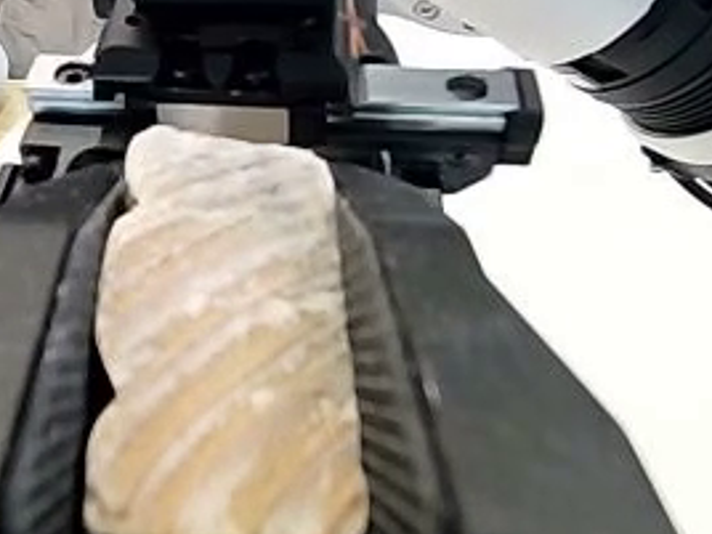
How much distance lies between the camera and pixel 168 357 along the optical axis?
0.068 metres

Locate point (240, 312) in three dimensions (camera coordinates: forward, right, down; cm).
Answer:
(7.1, -1.0, 0.4)

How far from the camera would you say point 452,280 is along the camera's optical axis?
73 mm

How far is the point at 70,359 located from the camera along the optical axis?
6.5 cm

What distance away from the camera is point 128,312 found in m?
0.069

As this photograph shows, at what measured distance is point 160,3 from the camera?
115 millimetres

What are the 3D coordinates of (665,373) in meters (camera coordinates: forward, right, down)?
(0.512, 0.175, 0.058)

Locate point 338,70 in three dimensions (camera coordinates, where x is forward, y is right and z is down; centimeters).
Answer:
(12.4, -0.3, -3.1)

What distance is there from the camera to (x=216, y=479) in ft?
0.217

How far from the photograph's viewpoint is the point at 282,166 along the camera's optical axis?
0.088 meters

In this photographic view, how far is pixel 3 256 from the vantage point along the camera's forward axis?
0.226 feet

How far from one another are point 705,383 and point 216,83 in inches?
17.70

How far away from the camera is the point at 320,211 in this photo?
0.273ft

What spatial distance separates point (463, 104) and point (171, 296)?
0.278 feet

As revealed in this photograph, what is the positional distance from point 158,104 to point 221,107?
11 mm
